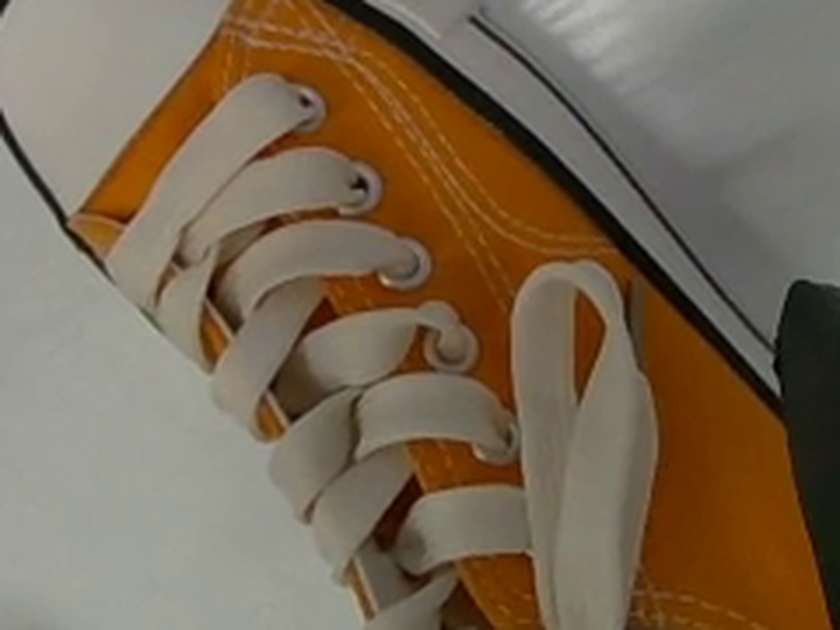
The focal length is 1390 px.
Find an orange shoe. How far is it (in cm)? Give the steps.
Position in the image: (502, 386)
Edges: (329, 564), (724, 298)
Apparent size = sqrt((724 - 329)^2 + (564 - 298)^2) = 476 px
Actual size: about 8.3 cm
Distance from the camera = focal length * actual size / apparent size = 1390 * 8.3 / 476 = 24.2 cm
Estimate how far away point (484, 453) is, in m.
0.223
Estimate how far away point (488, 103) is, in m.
0.247
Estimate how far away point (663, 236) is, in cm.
25.0
